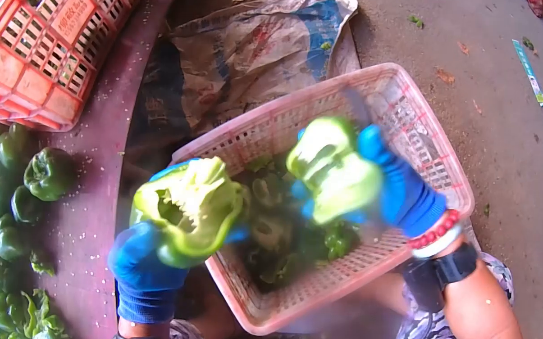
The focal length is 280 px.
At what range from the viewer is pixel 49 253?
37.4 cm

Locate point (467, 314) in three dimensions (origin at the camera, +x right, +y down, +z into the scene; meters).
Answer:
(0.226, 0.156, 0.228)

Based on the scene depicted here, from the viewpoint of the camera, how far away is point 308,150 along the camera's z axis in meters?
0.271

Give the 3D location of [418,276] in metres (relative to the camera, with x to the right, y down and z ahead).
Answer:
(0.159, 0.110, 0.253)

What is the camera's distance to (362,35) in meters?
0.867

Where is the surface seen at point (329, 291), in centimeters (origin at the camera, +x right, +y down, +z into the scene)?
(10.0, 20.7, 43.6)

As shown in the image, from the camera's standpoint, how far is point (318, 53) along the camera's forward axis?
830 millimetres

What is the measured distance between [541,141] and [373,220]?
4.094 feet

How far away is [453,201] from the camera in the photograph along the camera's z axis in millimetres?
502

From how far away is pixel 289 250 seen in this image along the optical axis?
663 millimetres

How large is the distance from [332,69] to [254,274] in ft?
2.073

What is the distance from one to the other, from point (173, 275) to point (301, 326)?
1.801 feet

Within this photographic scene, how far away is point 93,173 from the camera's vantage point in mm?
404

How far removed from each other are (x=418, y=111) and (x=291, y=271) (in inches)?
18.76

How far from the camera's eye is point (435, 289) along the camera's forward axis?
0.830 feet

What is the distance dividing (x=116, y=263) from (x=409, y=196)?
28.8 cm

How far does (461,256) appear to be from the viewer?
0.240 m
